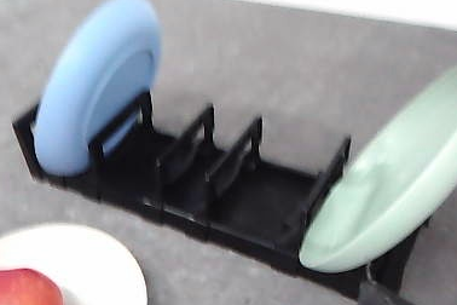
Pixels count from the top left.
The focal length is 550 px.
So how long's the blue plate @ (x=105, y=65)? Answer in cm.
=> 18.5
